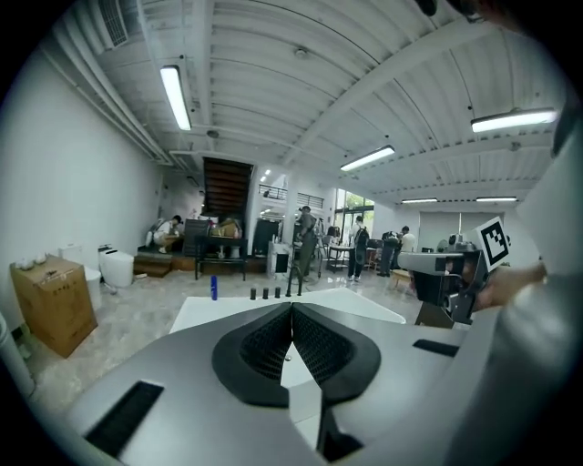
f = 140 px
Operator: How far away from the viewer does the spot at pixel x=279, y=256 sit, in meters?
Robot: 2.998 meters.
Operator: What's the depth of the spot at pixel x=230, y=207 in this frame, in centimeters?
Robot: Looks like 451.6 centimeters.
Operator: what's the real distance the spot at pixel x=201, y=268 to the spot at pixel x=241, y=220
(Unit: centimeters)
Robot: Around 185.1 centimeters, point to point.
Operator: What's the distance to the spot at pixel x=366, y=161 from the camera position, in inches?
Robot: Estimated at 91.1 inches.
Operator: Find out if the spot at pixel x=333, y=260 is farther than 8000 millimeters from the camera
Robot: Nope.
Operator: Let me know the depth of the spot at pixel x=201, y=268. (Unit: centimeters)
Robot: About 278.4 centimeters.
